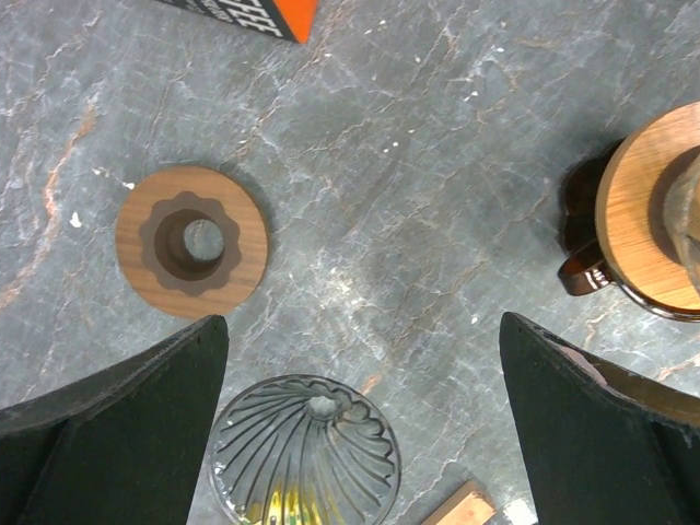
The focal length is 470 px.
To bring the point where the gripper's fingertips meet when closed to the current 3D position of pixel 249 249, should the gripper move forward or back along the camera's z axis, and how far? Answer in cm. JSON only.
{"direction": "forward", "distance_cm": 15.7}

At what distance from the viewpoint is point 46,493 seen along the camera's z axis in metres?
0.066

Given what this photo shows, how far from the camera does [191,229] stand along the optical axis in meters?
0.332

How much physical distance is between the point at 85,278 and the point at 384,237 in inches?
8.49

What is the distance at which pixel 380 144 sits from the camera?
1.036ft

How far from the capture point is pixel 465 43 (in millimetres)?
302

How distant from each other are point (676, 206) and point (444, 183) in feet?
0.483

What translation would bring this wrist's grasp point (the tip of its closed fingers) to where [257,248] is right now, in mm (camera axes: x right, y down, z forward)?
(-62, -28, 156)

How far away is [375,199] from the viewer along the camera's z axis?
322mm

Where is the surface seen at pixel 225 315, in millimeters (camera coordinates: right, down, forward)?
(-88, 38, 341)

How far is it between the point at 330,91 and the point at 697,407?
0.930 ft

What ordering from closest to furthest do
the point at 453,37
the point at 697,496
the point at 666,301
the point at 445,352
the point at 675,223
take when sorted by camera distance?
1. the point at 697,496
2. the point at 675,223
3. the point at 666,301
4. the point at 453,37
5. the point at 445,352

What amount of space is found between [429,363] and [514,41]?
22.4 cm

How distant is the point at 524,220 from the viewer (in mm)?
317

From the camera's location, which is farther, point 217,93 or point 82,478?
point 217,93

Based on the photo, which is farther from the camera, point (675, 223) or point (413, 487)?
point (413, 487)

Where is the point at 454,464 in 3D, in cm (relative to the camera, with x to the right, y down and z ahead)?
(7.8, 15.0, 34.7)

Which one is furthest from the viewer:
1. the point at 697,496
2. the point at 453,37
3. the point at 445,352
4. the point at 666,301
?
the point at 445,352

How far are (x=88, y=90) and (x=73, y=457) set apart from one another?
320 millimetres

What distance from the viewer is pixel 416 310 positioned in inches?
13.03

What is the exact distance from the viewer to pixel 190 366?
0.118 m

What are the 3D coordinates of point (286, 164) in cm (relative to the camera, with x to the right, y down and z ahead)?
(-4.3, -6.6, 32.2)

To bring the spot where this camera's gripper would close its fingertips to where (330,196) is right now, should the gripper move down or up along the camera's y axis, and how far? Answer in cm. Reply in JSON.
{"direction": "up", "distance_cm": 6.4}

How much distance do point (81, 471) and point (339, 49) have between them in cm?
29.2

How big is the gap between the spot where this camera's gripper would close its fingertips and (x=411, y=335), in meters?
0.192

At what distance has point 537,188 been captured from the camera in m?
0.313
